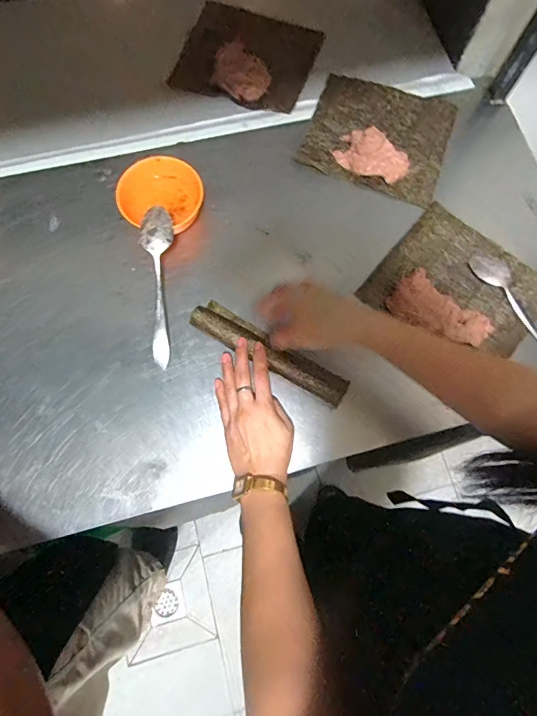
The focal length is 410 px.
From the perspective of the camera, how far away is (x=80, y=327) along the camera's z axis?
50.9 cm

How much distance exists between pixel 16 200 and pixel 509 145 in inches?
27.73

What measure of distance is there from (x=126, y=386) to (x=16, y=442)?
135mm

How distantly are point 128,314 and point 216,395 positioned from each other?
6.09 inches

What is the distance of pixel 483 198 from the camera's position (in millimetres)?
568

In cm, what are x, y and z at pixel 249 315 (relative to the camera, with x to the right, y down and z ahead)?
(-2.4, -5.4, 51.8)

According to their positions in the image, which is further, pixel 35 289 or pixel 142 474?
pixel 35 289

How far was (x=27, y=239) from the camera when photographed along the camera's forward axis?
1.770 ft

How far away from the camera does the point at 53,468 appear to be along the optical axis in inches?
18.13

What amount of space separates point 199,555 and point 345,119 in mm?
1139

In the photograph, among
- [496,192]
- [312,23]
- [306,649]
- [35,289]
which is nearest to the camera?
[306,649]

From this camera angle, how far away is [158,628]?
1130 millimetres

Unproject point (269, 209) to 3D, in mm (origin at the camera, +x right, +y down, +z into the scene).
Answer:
(2, -205, 558)

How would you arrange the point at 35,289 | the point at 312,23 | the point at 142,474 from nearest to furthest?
the point at 142,474
the point at 35,289
the point at 312,23

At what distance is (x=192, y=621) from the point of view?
1.153m

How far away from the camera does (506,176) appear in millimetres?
579

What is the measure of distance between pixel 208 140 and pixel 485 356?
47.9 centimetres

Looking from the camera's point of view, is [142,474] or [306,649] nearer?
[306,649]

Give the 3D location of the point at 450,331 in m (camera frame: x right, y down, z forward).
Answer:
(0.222, -0.032, 0.493)

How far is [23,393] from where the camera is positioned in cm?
48.1

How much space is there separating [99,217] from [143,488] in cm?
36.7

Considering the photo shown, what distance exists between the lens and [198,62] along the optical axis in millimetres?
620

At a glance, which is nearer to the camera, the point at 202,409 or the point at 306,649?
the point at 306,649
